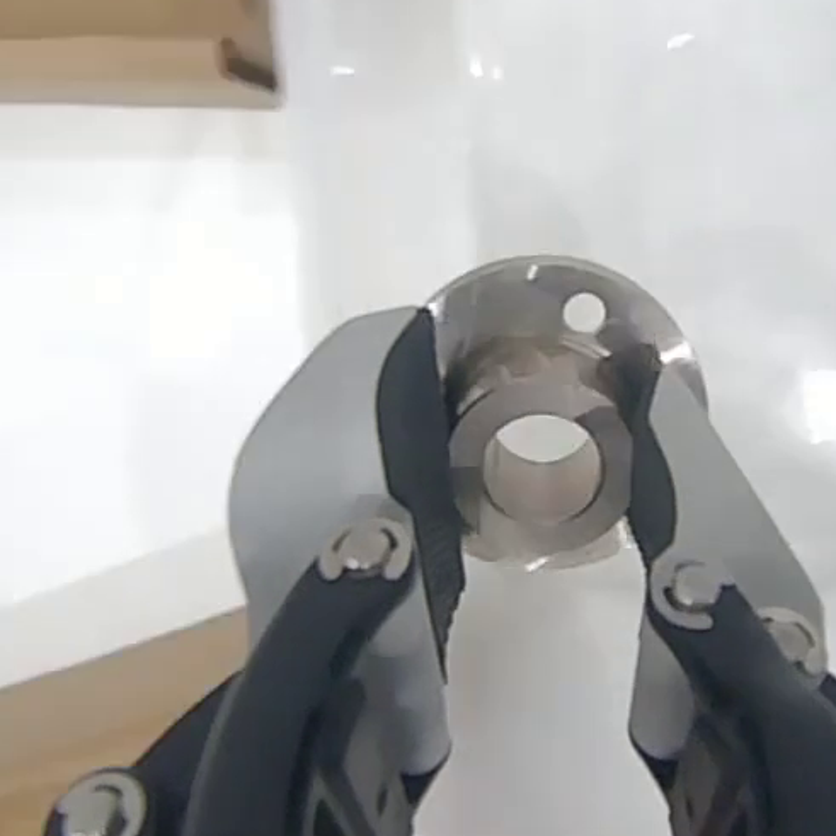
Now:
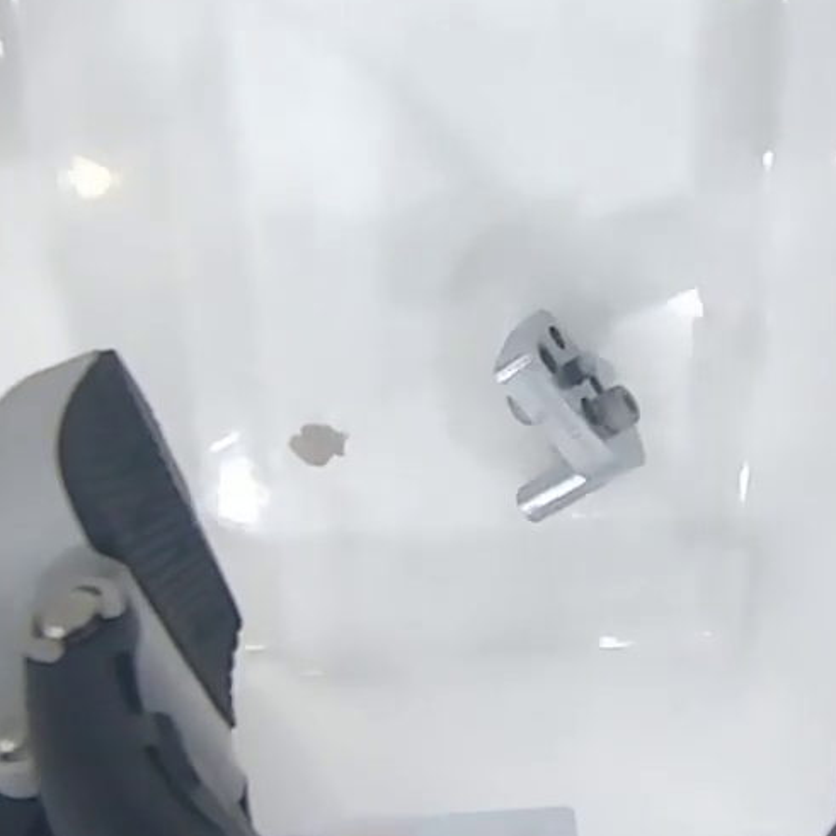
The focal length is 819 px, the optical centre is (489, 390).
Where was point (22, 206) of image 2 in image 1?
[455, 138]
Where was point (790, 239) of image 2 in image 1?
out of view
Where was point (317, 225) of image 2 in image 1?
[722, 152]
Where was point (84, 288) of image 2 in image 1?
[500, 213]
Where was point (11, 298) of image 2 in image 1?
[434, 222]
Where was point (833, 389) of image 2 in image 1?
out of view
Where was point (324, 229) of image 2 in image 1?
[728, 156]
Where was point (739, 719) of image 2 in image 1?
out of view
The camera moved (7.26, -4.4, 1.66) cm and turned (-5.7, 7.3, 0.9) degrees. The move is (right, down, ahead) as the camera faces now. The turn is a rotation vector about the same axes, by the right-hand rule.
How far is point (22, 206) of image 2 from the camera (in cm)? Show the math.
Same point in image 1: (455, 138)
Lens distortion: too large to triangulate
Estimated depth ≈ 18.8 cm
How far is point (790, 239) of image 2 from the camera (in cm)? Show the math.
Same point in image 1: out of view, so can't triangulate
Estimated depth ≈ 19.5 cm
